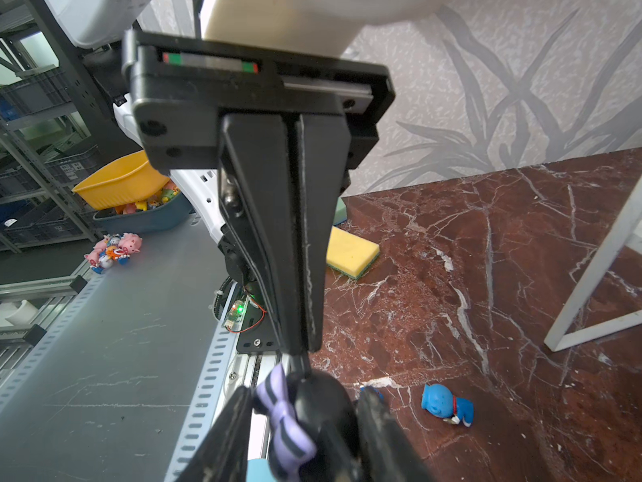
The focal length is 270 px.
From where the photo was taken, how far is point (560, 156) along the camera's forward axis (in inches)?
24.73

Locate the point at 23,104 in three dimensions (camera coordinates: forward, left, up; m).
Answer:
(1.695, 2.020, 0.869)

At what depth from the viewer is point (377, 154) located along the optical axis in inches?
25.08

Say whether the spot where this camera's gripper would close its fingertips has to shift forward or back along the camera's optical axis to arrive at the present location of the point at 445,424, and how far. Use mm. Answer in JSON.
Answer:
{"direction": "forward", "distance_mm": 194}

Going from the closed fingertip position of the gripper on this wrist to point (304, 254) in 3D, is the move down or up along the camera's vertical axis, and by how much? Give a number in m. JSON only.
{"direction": "up", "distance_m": 0.047}

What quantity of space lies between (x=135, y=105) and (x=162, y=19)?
61.7cm

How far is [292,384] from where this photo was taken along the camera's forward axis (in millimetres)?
96

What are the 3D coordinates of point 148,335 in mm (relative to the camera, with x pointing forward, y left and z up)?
(438, 294, -151)

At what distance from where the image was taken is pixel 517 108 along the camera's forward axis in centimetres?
57.2

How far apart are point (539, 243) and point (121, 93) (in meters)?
0.60

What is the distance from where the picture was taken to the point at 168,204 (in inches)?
24.69

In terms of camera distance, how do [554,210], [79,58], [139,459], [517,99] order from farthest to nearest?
1. [517,99]
2. [554,210]
3. [139,459]
4. [79,58]

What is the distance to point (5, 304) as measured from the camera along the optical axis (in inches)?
22.84

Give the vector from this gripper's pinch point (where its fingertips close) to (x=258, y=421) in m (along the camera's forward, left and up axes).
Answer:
(0.225, 0.068, -0.151)

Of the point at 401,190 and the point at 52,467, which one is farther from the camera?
the point at 401,190

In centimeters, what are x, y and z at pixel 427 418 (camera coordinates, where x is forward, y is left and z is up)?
(29.4, -11.1, -17.6)

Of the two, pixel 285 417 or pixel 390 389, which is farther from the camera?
pixel 390 389

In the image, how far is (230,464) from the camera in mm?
65

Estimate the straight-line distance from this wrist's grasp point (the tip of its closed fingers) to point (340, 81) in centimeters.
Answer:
11.3

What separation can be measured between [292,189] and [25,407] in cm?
59.1

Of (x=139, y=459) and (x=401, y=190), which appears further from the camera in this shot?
(x=401, y=190)

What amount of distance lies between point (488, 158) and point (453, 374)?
0.50 metres

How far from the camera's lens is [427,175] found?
2.178 feet

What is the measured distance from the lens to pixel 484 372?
12.49 inches

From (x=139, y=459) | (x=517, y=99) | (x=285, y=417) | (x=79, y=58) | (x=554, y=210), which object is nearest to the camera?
(x=285, y=417)

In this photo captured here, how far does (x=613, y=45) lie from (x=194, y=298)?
842mm
